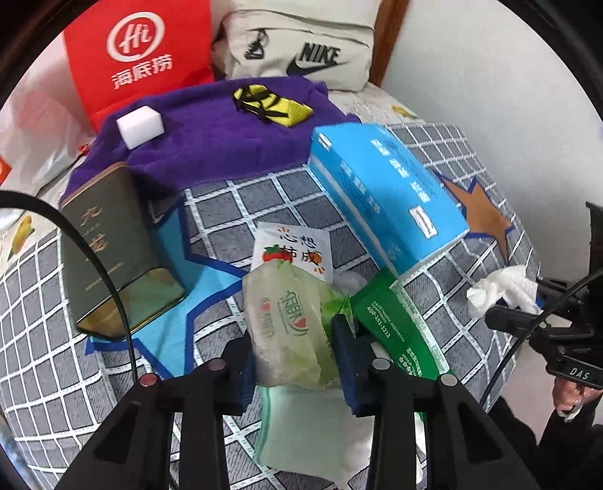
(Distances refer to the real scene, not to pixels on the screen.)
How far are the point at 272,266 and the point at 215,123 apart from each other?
0.832 ft

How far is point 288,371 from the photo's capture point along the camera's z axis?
95 mm

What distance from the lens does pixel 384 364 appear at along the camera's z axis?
0.251 ft

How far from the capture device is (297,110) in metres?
0.259

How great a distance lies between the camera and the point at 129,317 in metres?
0.125

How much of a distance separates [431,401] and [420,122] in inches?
20.61

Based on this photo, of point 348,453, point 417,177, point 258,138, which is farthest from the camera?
point 258,138

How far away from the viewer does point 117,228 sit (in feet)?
0.375

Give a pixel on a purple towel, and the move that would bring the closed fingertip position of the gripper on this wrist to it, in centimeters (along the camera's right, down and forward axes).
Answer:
[211,140], offset (-10.3, -18.2, 10.8)

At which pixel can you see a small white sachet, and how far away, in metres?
(294, 251), 0.182 metres

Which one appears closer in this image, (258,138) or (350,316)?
(350,316)

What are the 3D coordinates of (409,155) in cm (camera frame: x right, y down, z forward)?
(11.0, -10.5, 19.1)

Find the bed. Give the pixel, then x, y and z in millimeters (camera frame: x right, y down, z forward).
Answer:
(245,204), at (-49, -54, 209)

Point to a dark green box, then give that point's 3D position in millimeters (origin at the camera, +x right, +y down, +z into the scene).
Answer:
(109, 249), at (-115, -7, 108)

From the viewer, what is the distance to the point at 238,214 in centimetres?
20.3

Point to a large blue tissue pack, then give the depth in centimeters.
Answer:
(384, 192), 16.5 centimeters

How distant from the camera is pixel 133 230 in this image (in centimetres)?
11.7

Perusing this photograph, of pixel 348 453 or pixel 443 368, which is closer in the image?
pixel 348 453

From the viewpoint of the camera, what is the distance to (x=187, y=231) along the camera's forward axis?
18.6cm

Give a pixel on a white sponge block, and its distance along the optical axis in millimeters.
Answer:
(140, 126), 195 millimeters

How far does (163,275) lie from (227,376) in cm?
8.0

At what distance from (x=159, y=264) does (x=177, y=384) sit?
7.3cm

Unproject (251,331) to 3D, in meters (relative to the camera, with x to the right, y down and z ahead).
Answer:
(-0.021, 0.033, 0.104)
